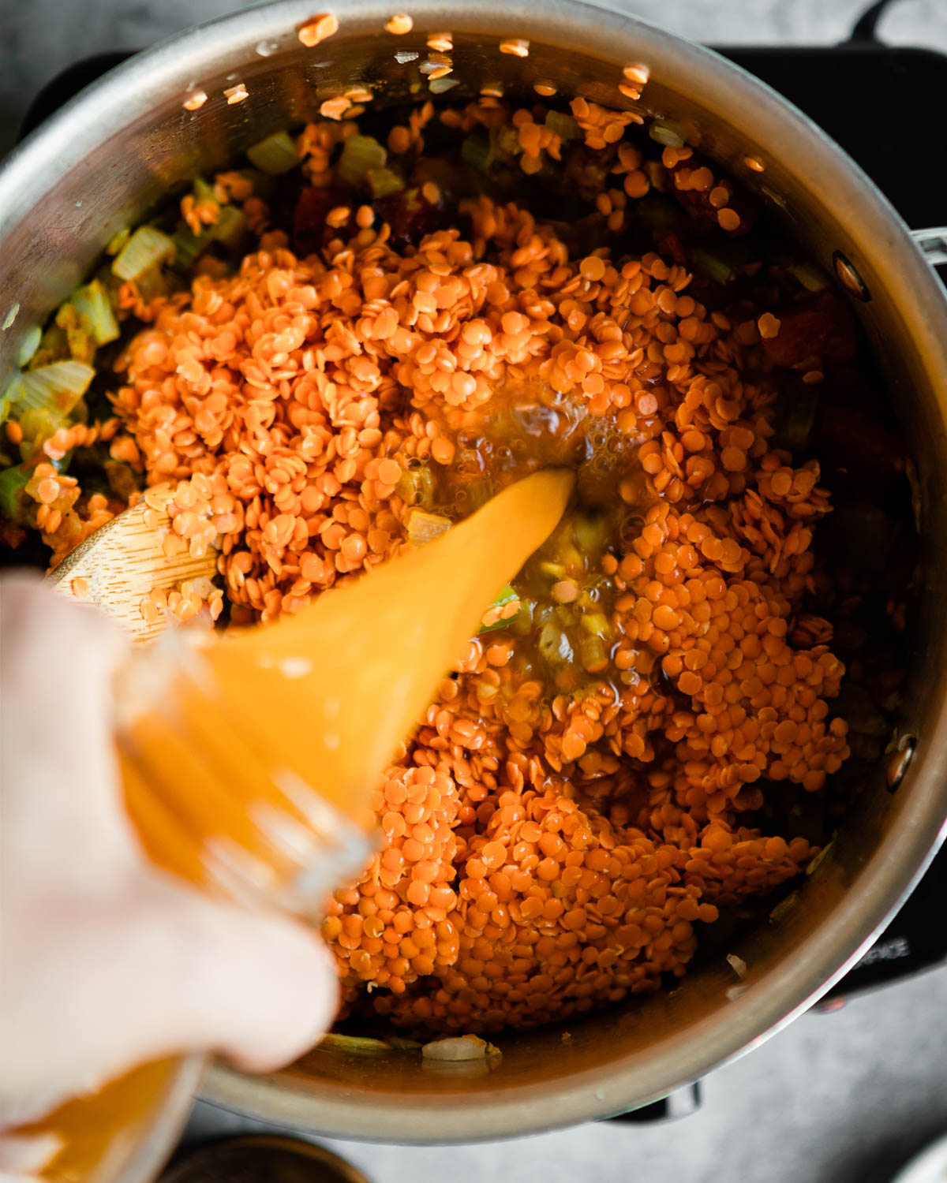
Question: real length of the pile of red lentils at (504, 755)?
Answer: around 167 mm

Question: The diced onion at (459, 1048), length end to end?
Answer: Probably 14 mm.

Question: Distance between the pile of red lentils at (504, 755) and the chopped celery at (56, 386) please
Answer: About 108 mm apart.

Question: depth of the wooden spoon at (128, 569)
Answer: I'd estimate 266 mm.

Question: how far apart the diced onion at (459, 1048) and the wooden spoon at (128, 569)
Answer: Best guess: 104 mm.

